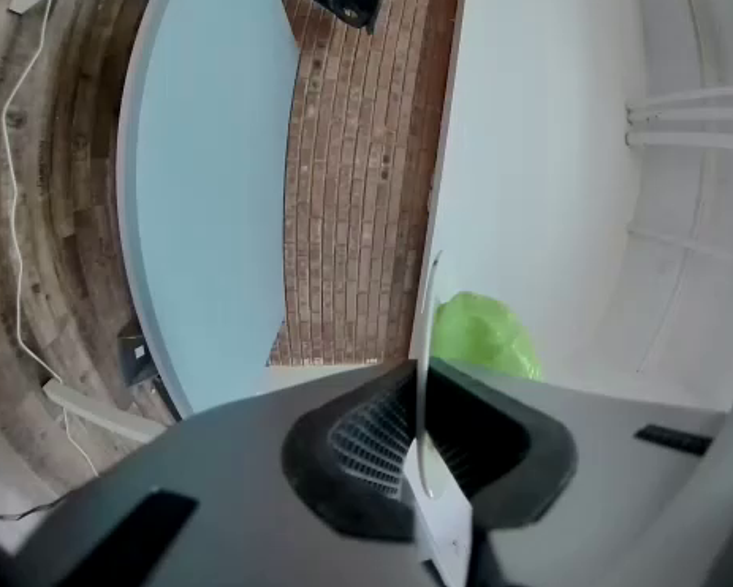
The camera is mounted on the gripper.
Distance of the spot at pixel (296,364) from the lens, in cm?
137.5 centimetres
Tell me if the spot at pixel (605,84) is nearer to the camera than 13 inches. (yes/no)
no
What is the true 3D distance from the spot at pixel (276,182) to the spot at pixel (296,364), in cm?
96.7 centimetres
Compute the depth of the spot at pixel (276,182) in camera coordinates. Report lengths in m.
0.853 metres
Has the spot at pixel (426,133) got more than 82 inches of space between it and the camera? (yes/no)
no
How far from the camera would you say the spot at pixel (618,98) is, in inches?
24.2 inches
